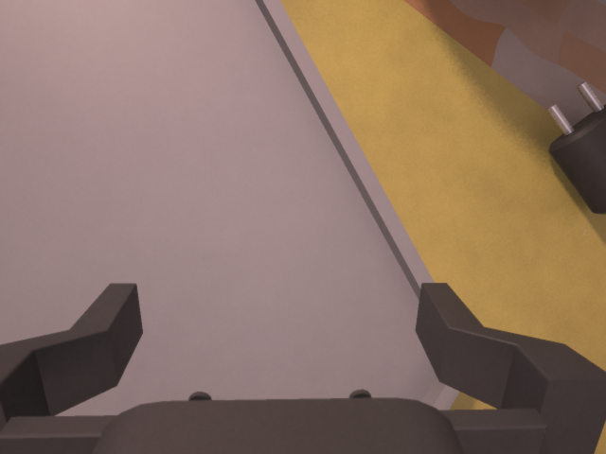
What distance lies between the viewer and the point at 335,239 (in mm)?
198

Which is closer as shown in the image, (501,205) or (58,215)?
(58,215)

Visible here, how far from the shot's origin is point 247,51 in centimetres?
20.0

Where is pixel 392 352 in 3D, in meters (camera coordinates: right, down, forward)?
(0.039, 0.055, 0.197)

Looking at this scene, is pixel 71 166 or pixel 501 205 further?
pixel 501 205

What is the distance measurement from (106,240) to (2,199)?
0.146 feet

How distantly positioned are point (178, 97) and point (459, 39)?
0.14 m

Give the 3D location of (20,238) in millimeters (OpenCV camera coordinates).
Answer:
(-115, 5, 183)

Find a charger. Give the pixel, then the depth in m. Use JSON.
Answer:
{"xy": [583, 150], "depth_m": 0.195}

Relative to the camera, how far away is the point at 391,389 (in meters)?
0.20

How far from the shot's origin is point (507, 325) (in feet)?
0.68

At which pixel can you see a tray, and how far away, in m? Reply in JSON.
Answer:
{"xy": [200, 205], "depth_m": 0.193}

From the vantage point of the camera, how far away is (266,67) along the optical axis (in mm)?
200

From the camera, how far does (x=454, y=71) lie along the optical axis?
214mm

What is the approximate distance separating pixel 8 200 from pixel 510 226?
0.22 metres

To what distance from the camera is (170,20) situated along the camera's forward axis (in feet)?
0.65

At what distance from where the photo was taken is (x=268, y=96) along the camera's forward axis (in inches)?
7.86

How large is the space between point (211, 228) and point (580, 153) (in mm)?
163
